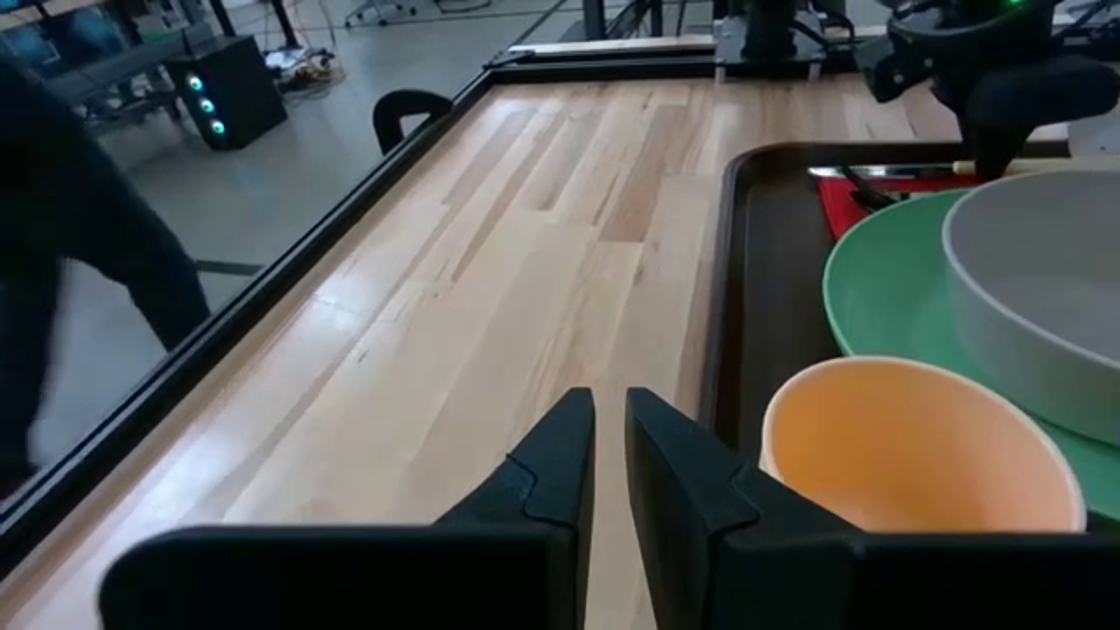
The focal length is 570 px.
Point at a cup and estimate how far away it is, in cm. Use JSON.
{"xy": [900, 445], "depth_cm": 22.0}
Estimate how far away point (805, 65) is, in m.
0.674
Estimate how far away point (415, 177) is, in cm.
60.6
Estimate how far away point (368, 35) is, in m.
4.841
